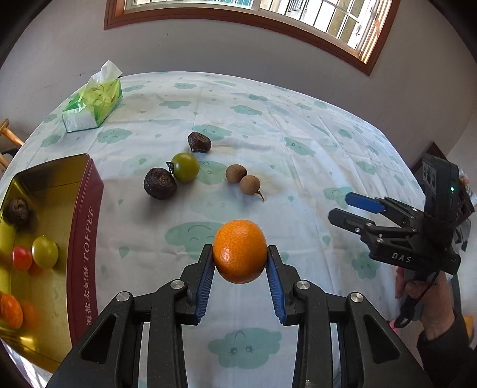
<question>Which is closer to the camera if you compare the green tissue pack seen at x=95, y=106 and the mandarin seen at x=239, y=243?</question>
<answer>the mandarin</answer>
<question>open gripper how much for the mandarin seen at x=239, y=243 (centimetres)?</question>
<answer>3.2 centimetres</answer>
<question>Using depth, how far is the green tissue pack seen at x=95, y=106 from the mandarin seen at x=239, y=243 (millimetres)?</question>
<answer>351 millimetres</answer>
